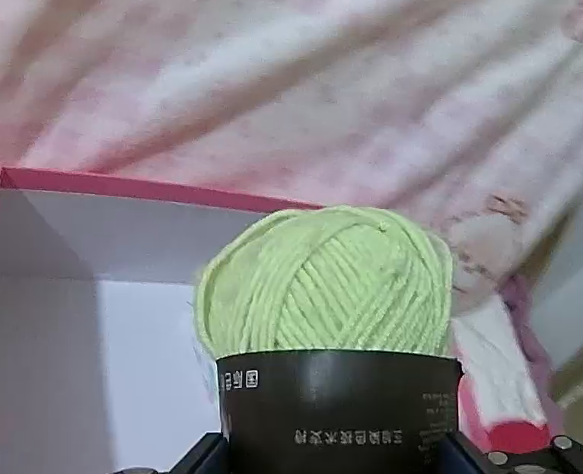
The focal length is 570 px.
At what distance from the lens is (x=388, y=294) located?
14.7cm

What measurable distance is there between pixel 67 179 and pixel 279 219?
0.177 meters

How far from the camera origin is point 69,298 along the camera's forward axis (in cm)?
36.4

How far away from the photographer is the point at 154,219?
1.114 ft

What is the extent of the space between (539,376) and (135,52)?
0.487 m

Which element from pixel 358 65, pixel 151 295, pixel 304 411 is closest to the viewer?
pixel 304 411

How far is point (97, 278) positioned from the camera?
379 millimetres

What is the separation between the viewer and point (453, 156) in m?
0.413

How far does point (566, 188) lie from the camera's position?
47.3cm

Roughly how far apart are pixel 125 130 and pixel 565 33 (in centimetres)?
32.0

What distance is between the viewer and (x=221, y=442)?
0.431 ft

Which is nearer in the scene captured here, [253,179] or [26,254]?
[26,254]

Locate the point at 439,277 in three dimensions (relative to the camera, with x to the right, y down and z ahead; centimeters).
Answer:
(4.2, 1.1, 15.7)

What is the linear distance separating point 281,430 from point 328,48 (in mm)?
275

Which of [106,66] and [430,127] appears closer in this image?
[106,66]

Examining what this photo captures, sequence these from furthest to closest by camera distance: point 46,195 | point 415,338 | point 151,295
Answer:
1. point 151,295
2. point 46,195
3. point 415,338

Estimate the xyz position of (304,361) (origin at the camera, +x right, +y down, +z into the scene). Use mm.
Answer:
(3, 28, 127)

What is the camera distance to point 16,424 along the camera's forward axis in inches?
11.82

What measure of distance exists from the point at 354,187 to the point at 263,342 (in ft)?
0.928

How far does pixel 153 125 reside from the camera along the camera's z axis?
33.8 centimetres

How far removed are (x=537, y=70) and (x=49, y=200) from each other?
1.138ft

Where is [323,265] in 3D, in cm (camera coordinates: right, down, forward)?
(0.8, 0.7, 14.9)

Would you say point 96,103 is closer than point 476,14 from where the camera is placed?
Yes
